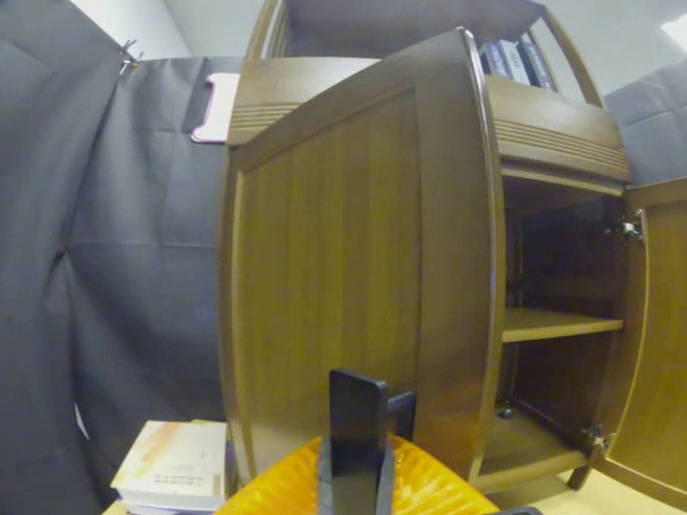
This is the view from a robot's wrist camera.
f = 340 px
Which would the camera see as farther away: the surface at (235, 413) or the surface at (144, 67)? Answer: surface at (144, 67)
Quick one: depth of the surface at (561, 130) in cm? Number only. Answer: 38.1
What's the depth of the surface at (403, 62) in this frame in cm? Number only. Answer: 16.0
